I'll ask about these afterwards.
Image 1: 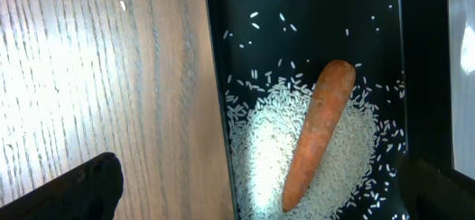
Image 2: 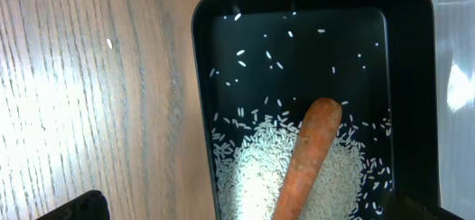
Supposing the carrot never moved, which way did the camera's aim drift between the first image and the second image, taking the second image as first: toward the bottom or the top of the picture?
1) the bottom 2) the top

1

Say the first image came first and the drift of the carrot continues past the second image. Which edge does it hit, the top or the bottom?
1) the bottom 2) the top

1

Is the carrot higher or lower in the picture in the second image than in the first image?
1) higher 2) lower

2

